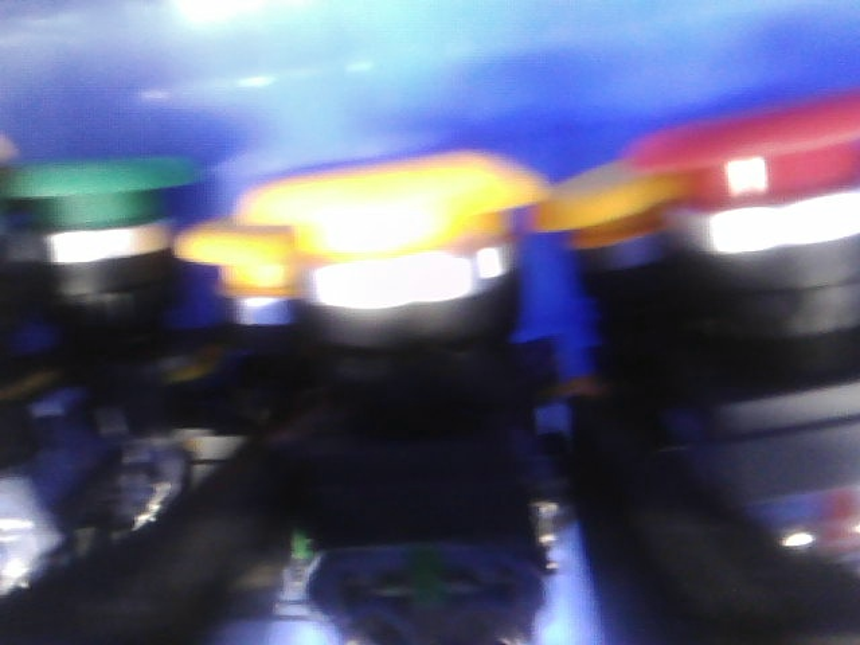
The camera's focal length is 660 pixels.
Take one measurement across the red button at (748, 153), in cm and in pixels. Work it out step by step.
Actual size: about 1.2 cm
Edge pixels: (742, 116), (758, 202)
Size in pixels = sqrt((758 - 742)^2 + (202 - 116)^2) = 87 px
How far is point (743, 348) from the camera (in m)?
0.10
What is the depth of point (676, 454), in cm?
9.2
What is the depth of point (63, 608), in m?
0.06
